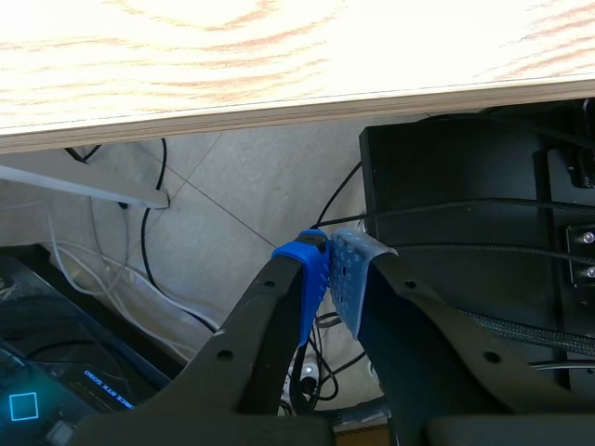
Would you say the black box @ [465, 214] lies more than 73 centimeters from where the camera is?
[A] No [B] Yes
A
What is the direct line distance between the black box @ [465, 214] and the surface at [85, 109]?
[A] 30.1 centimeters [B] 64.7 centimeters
A
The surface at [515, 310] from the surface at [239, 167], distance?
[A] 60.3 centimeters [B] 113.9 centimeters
A
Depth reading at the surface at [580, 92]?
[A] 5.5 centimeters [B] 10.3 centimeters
B
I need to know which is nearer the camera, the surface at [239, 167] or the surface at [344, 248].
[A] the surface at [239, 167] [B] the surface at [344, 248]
B
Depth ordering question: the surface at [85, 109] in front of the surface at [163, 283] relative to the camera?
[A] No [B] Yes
B
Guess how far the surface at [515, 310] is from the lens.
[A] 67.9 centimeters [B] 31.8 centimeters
B
